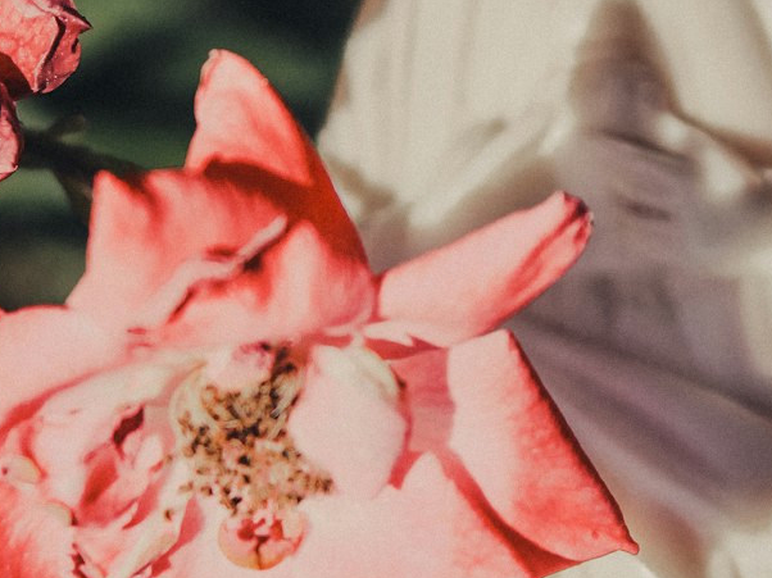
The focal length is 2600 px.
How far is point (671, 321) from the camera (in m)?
0.284
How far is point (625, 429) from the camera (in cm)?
27.9
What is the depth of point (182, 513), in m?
0.261
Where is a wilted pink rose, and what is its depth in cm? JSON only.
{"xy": [249, 440], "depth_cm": 25.8}
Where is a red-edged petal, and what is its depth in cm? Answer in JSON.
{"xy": [216, 264], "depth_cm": 24.1}
